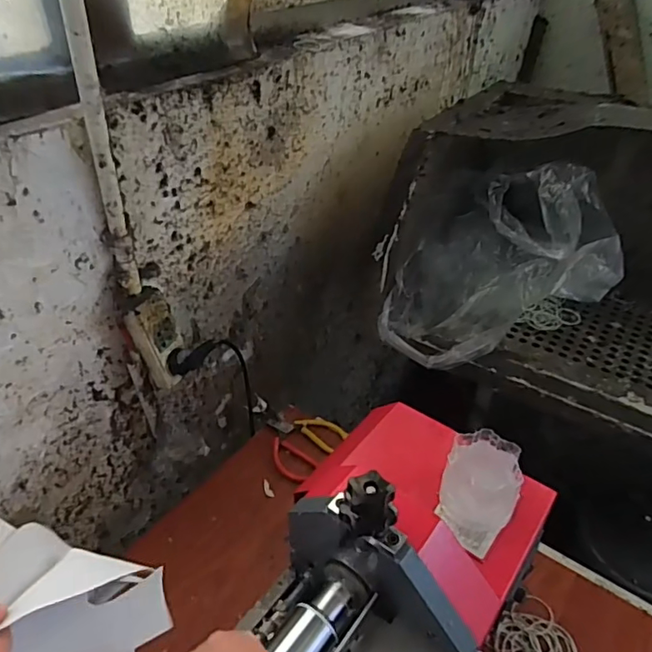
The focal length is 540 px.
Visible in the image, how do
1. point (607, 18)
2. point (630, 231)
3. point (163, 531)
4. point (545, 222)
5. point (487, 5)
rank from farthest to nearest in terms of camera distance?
1. point (607, 18)
2. point (487, 5)
3. point (630, 231)
4. point (545, 222)
5. point (163, 531)

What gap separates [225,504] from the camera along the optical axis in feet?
2.572

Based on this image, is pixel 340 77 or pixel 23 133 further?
pixel 340 77

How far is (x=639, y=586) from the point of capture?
108.9cm

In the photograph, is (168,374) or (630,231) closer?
(168,374)

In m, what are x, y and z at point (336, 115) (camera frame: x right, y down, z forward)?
(0.018, -0.369, 0.947)

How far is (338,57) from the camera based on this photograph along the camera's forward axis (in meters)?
0.894

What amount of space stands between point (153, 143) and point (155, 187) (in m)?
0.053

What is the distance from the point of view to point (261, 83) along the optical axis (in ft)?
2.511

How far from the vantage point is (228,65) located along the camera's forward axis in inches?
29.51

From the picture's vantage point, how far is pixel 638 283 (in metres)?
1.122

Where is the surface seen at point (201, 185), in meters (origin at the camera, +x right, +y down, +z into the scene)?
(-0.171, -0.193, 0.739)

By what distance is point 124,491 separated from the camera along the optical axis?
846 millimetres

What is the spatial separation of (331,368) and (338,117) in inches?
24.24

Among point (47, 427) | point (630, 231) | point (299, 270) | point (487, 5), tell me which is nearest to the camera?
point (47, 427)

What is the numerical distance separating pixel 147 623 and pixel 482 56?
1460 mm

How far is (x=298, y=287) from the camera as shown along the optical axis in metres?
1.060

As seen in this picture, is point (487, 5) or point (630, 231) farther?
point (487, 5)

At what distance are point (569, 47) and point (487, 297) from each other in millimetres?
1198

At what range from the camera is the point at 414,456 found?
0.619 m

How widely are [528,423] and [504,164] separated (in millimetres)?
608

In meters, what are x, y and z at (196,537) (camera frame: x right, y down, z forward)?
(-0.178, 0.289, 0.736)

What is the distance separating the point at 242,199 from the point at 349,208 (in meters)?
0.349
